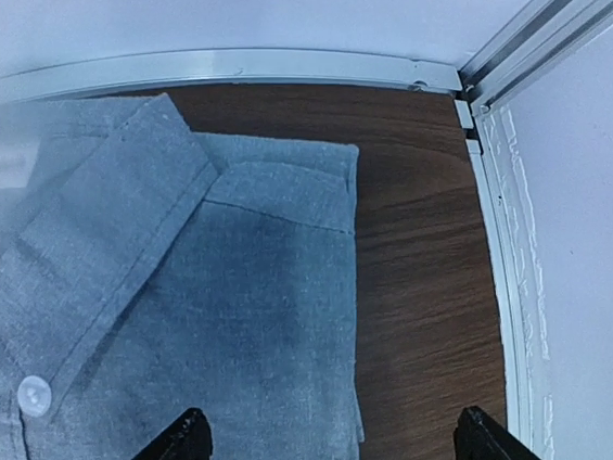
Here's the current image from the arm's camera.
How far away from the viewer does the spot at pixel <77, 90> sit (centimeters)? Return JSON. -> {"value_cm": 15.9}
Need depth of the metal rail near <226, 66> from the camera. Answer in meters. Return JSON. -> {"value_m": 0.182}
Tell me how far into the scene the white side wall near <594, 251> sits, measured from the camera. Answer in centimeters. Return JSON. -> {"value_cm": 16.5}
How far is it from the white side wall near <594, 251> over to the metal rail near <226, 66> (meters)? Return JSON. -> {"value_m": 0.230}
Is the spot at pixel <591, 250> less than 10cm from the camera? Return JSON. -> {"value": false}
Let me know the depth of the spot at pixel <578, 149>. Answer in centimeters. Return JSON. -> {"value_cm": 17.1}
